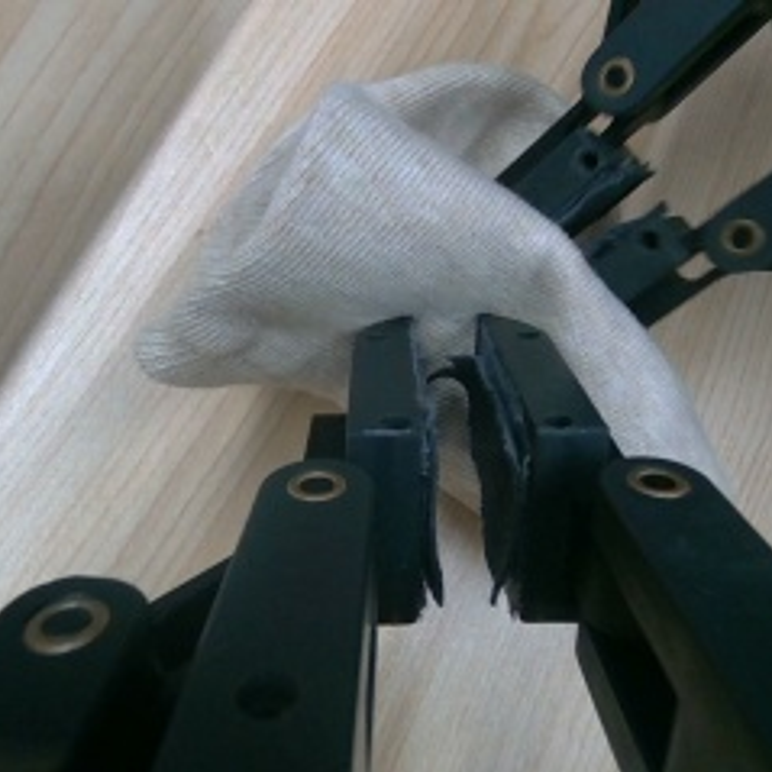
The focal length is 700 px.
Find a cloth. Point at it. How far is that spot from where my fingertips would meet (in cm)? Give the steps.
Where the fingertips would meet: pixel (460, 400), depth ≈ 11.2 cm
Cloth: pixel (369, 234), depth ≈ 8.4 cm
Ahead = object depth - fingertip depth = 8.4 - 11.2 = -2.8 cm
Right of the fingertips ≈ -1.3 cm
Down from the fingertips ≈ -2.0 cm
Straight-line distance = sqrt(ahead^2 + right^2 + down^2) = sqrt((-2.8)^2 + (-1.3)^2 + (-2.0)^2) = 3.7 cm
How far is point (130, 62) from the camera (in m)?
0.141
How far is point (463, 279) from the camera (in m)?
0.090
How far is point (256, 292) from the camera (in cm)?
8.5
